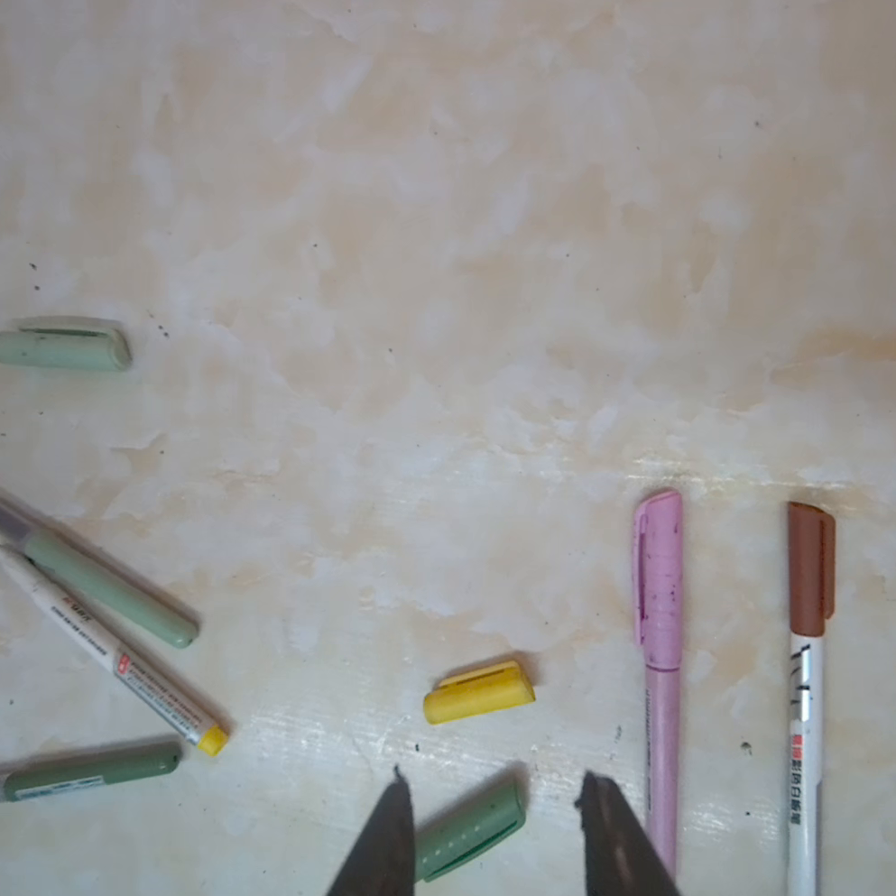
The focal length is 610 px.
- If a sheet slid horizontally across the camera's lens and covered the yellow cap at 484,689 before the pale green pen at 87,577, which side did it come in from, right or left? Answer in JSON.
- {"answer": "right"}
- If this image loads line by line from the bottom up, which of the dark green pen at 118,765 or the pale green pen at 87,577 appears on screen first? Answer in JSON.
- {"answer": "the dark green pen"}
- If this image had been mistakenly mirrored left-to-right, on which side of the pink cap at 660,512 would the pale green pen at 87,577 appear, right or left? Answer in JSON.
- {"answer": "right"}
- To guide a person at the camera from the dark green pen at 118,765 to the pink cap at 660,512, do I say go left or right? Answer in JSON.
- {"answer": "right"}
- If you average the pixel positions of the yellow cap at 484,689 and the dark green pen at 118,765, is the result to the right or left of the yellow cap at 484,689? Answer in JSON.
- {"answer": "left"}
